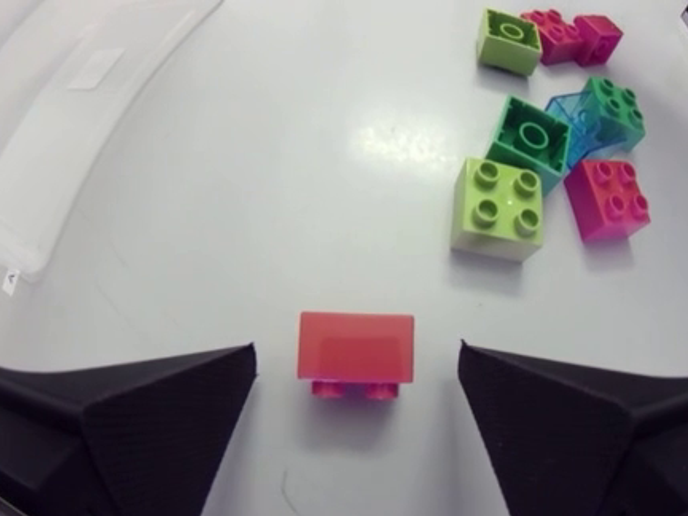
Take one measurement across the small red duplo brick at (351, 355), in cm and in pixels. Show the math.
Physical span ≈ 3.1 cm
Endpoints: (299, 354), (413, 358)
Span in the image = √((413 - 299)² + (358 - 354)²) = 114 px
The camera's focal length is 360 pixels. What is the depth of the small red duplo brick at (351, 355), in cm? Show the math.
Depth = focal length × physical span / span in the image = 360 × 3.1 / 114 = 9.8 cm
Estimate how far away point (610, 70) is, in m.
0.18
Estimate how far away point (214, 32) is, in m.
0.18
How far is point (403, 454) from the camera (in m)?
0.11
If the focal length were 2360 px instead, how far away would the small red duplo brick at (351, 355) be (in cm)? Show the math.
Depth = focal length × physical span / span in the image = 2360 × 3.1 / 114 = 64.2 cm
